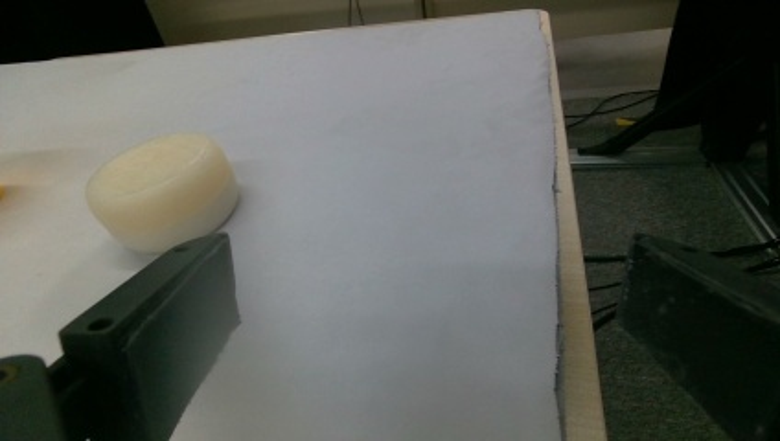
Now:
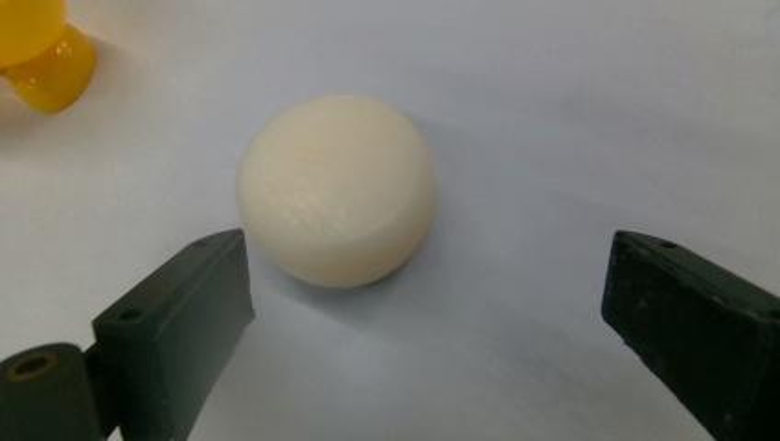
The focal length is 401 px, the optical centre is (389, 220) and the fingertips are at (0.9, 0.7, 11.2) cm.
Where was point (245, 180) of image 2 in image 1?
[93, 184]
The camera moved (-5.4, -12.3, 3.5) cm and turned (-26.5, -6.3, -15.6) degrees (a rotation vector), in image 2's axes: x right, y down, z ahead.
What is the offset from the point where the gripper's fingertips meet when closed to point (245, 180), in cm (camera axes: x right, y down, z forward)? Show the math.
Match in image 1: (93, 184)
Lens distortion: small
With the camera's turn undone = (93, 184) rotated by (26.5, 6.3, 15.6) degrees = (152, -104)
Shift in y = -104 − 180 = -284 px
Pixels from centre = -104 − 220 = -324 px
Depth = (focal length × move down − pixels from centre × move ahead) / shift = (401 × (-12.3) − (-324) × 3.5) / (-284) = (-4932.3 − (-1134)) / (-284) = -3798.3 / (-284) = 13.4 cm
Right of the camera = (x − centre x) × depth / focal length = (245 − 389) × 13.4 / 401 = -4.8 cm
Down from the camera = (y − centre y) × depth / focal length = (180 − 220) × 13.4 / 401 = -1.3 cm
From the fingertips = (right, down, depth) − fingertips = (-4.8, -1.3, 13.4) − (0.9, 0.7, 11.2) = (-5.7, -2.0, 2.2) cm
If I closed now, would that point be between the fingertips? no
